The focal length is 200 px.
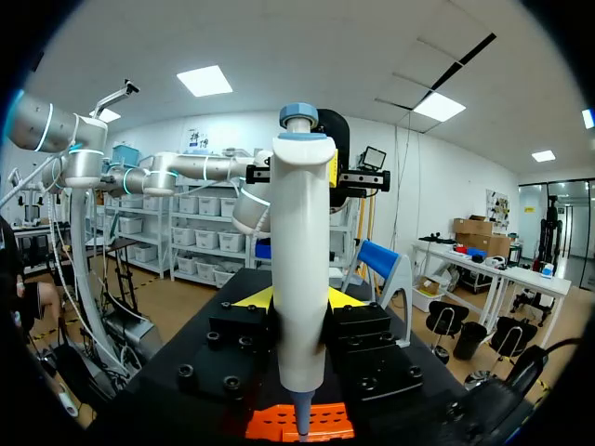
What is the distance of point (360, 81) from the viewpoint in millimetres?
1786

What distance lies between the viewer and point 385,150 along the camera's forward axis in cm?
273.0

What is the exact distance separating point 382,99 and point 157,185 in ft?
8.542

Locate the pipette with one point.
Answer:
[301, 268]

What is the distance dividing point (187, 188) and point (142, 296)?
1710 mm

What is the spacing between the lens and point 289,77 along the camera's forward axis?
1.856m

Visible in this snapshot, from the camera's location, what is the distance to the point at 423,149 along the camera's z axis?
2.736m

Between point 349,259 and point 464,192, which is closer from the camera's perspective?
point 349,259

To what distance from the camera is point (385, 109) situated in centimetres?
229.3

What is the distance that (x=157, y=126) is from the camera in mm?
2673

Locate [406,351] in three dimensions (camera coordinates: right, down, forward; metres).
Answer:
(0.286, 0.366, 0.382)

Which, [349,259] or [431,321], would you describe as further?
[349,259]

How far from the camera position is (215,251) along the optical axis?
221.2 cm

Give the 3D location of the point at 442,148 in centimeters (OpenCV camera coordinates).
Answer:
(255.8, -125.9, 273.6)

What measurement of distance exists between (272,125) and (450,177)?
3.197 meters

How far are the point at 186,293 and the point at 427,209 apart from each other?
3724mm

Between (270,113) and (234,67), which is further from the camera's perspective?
(270,113)

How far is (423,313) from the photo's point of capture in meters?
1.812
